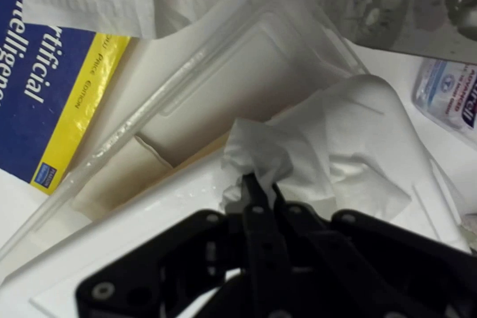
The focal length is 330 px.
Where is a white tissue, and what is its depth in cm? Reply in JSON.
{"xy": [138, 17], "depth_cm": 23.3}
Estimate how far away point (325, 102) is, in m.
0.172
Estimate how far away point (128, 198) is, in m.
0.350
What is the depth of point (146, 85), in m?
0.296
